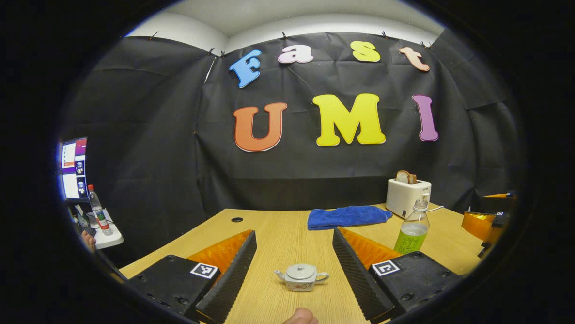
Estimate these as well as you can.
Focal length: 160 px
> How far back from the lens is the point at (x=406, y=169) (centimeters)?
Maybe 57.2 centimeters.
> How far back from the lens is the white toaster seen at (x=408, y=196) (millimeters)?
Roughly 402 millimeters.
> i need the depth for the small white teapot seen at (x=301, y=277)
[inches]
Approximately 7.2 inches.
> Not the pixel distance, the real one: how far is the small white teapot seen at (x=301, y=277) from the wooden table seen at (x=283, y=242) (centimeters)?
I get 23.8 centimeters.
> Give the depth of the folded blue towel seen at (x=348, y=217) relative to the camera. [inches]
It's roughly 19.7 inches from the lens.
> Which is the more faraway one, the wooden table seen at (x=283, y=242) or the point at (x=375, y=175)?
Farther: the point at (x=375, y=175)
